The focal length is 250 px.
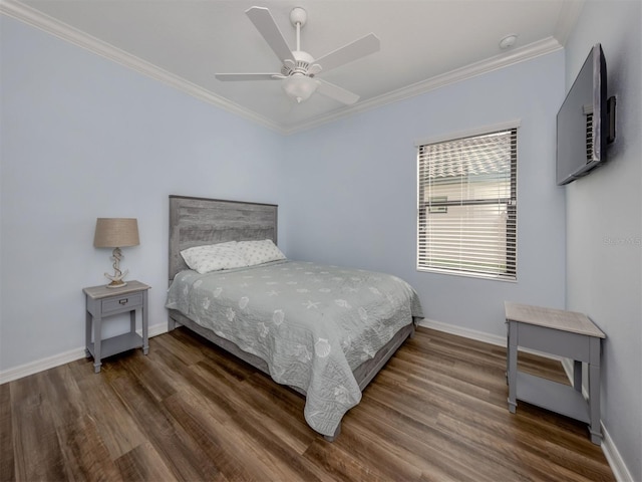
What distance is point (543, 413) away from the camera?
1.58m

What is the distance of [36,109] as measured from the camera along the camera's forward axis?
77.9 inches

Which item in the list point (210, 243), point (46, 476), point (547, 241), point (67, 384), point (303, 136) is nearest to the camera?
point (46, 476)

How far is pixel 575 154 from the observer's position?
159cm

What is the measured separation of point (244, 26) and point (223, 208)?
6.25ft

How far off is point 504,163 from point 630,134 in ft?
4.50

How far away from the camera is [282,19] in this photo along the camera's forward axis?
1937 mm

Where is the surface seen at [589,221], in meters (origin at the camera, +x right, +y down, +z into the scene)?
(1.74, -0.13, 1.63)

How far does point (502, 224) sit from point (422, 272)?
35.8 inches

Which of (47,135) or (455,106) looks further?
(455,106)

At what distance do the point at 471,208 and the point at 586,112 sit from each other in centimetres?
127

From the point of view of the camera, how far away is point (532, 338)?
1538mm

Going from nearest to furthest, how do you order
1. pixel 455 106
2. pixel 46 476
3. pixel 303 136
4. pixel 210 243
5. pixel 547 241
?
1. pixel 46 476
2. pixel 547 241
3. pixel 455 106
4. pixel 210 243
5. pixel 303 136

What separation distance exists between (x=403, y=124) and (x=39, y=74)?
3.37 m

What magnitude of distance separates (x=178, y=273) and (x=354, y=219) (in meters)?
2.23

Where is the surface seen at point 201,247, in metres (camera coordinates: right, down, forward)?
(-1.41, 0.08, 2.96)

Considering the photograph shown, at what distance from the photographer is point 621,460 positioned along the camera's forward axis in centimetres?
116

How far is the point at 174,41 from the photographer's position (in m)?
2.22

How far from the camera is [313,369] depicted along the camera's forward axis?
143 cm

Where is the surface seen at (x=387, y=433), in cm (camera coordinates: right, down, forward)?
(38, 111, 145)

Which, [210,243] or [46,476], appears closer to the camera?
[46,476]

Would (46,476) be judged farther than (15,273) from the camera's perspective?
No

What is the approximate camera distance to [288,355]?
1.58 meters
